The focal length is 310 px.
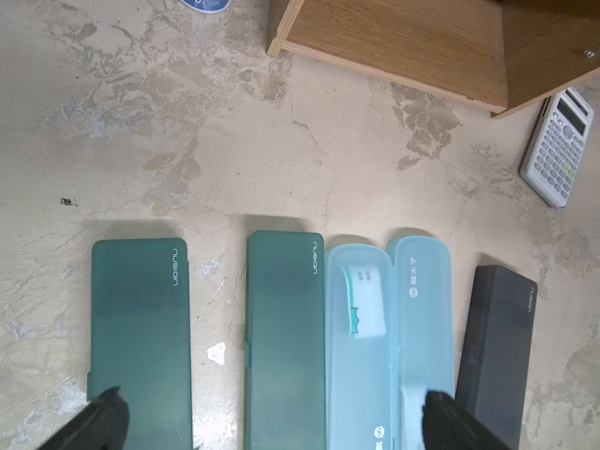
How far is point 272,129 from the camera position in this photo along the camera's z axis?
1.016 ft

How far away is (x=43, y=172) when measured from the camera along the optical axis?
23.0cm

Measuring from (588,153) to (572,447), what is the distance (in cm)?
38.2

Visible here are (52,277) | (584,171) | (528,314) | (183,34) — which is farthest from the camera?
(584,171)

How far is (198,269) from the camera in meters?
0.27

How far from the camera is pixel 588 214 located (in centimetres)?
48.2

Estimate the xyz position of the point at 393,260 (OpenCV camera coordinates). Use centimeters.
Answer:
(9.5, 3.4, 32.7)

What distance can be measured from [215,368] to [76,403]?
0.339 feet

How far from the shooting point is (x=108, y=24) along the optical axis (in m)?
0.26

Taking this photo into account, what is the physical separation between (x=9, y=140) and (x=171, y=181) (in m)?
0.12

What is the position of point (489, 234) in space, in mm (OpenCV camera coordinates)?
(232, 12, 403)

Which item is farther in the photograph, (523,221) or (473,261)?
(523,221)

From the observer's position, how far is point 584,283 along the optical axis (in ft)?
1.51

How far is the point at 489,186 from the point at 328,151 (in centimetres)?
22.7

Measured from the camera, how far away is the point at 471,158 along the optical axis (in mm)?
407

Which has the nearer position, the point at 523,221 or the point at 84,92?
the point at 84,92

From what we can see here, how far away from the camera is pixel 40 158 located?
231 millimetres

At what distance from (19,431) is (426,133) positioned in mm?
460

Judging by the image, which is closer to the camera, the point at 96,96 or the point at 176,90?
the point at 96,96

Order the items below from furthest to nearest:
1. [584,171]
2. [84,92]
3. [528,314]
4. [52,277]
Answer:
[584,171]
[528,314]
[84,92]
[52,277]

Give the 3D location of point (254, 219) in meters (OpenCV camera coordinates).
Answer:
(-0.044, -0.005, 0.291)

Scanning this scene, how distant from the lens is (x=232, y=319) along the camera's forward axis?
27.2 centimetres

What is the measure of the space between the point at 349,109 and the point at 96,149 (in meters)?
0.25
